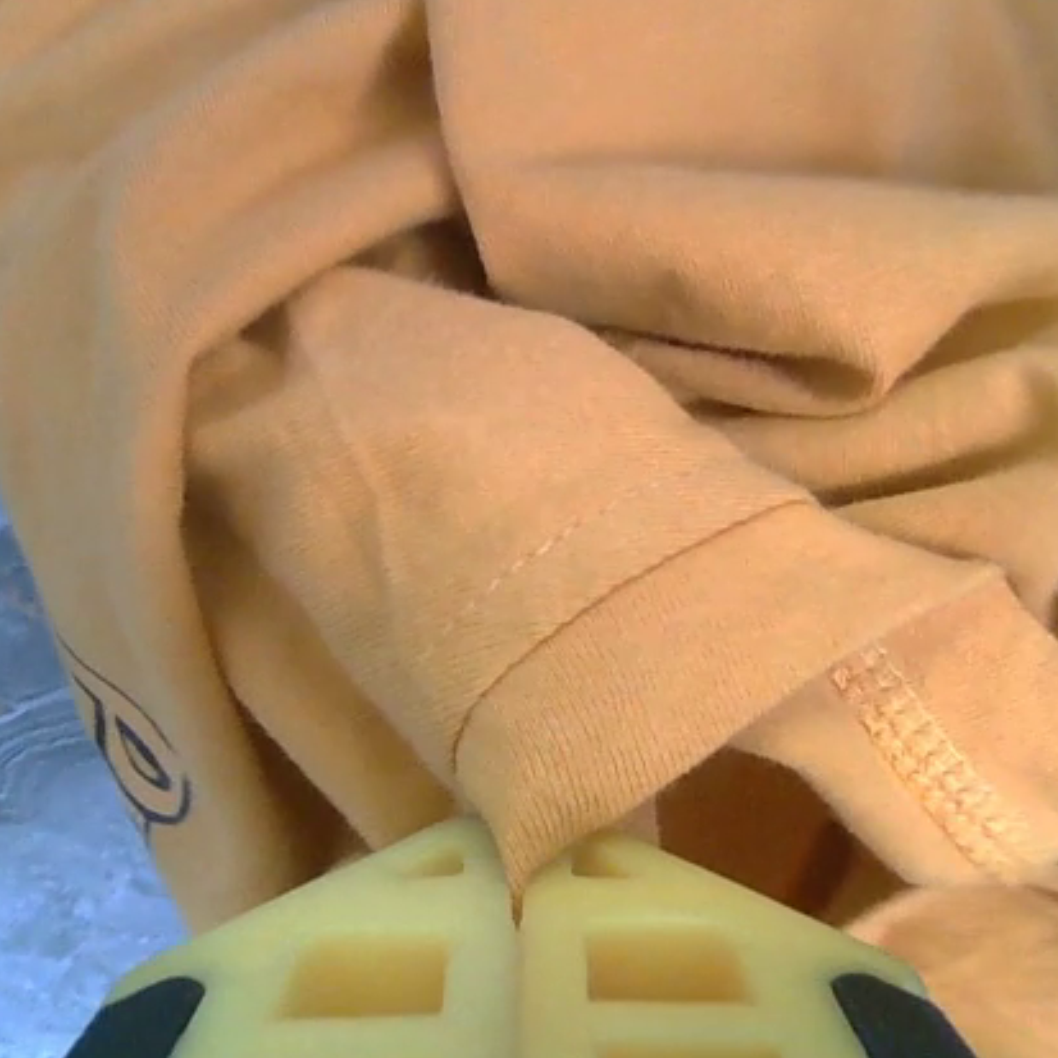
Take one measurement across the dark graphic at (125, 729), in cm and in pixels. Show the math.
Real size ≈ 2.1 cm
Endpoints: (94, 670), (176, 824)
Size in the image = √((176 - 94)² + (824 - 670)²) = 174 px
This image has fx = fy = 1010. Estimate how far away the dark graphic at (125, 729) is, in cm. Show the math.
Depth = focal length × real size / size in the image = 1010 × 2.1 / 174 = 12.2 cm
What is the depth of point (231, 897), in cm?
12.0
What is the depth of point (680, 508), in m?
0.08
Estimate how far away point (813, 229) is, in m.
0.10
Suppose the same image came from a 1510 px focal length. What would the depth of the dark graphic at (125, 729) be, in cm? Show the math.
Depth = focal length × real size / size in the image = 1510 × 2.1 / 174 = 18.2 cm
